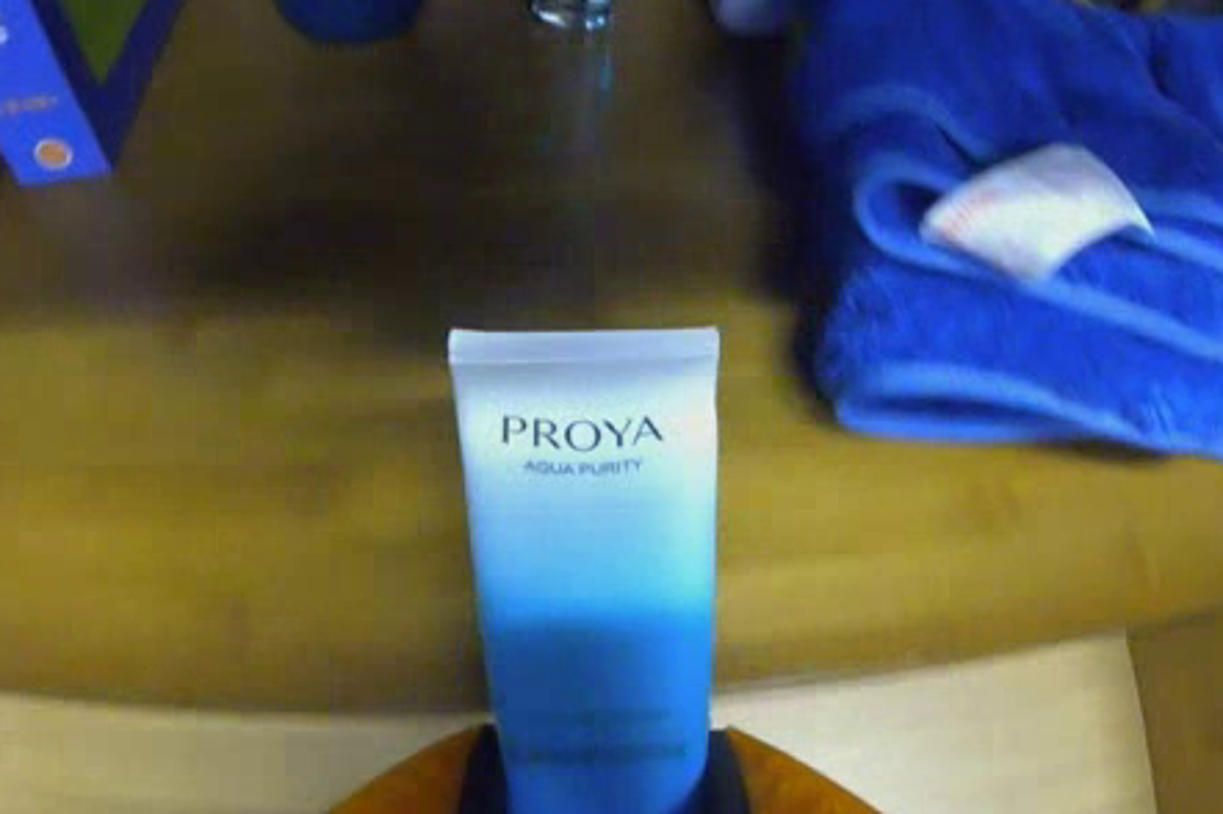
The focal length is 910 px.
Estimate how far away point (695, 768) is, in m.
0.12
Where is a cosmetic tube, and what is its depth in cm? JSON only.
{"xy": [590, 604], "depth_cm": 11.6}
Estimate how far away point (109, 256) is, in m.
0.25
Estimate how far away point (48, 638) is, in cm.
18.2
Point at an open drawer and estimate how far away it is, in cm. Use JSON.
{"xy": [208, 798], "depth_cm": 26.6}
